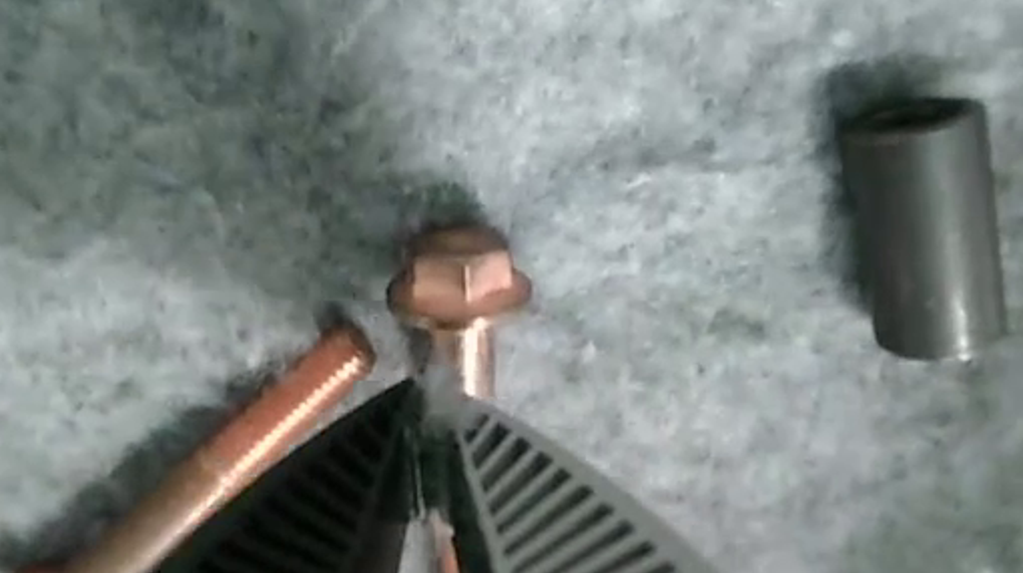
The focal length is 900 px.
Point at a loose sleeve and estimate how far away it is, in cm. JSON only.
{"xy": [923, 231], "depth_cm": 12.3}
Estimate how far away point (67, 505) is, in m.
0.144
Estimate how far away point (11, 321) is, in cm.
13.4
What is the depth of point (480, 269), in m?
0.125
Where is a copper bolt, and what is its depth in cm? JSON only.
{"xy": [458, 283], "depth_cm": 12.4}
